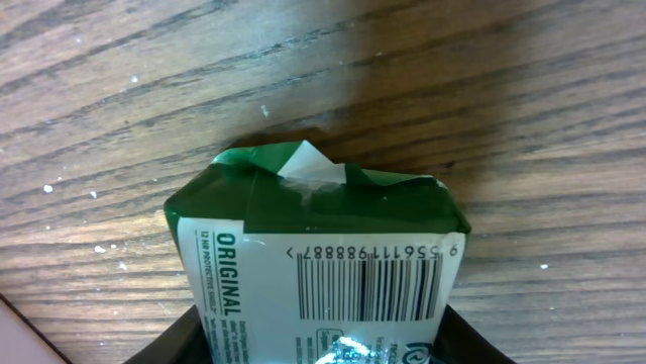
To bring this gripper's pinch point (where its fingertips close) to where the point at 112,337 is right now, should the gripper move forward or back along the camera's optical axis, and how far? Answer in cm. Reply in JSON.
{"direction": "forward", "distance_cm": 3.2}

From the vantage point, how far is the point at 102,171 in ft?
0.290

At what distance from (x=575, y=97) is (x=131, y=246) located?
122mm

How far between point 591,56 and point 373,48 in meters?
0.041

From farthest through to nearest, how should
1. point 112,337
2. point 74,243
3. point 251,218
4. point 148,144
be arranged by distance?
point 112,337, point 74,243, point 148,144, point 251,218

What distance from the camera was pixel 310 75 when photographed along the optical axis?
0.230ft

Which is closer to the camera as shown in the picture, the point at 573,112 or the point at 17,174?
the point at 573,112

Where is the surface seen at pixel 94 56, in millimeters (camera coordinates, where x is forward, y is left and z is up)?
(73, 51, 28)

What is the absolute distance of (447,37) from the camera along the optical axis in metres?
0.064

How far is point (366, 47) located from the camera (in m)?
0.066

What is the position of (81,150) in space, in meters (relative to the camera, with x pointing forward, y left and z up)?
(0.086, 0.063, 0.008)

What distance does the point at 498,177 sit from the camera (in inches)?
3.01

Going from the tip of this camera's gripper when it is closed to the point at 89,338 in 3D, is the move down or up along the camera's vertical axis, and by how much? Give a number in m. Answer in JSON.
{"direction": "down", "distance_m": 0.028}

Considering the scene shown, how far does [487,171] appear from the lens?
76 mm

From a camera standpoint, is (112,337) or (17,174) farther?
(112,337)

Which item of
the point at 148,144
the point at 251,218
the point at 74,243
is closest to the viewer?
the point at 251,218

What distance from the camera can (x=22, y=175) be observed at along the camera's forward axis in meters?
0.092

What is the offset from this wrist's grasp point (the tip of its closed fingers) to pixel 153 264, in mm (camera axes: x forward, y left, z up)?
(9, 53, 8)

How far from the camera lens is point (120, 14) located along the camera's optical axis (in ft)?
0.224

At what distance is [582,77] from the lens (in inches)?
2.52

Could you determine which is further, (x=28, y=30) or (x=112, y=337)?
(x=112, y=337)

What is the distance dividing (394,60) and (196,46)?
4.2 cm

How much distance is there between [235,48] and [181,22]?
0.012 metres

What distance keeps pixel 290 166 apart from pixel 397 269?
0.031 metres

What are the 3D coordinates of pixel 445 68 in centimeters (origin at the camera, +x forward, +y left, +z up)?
(6.6, -2.5, 2.3)

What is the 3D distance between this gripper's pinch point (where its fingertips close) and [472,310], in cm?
4.6

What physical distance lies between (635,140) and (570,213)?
0.020m
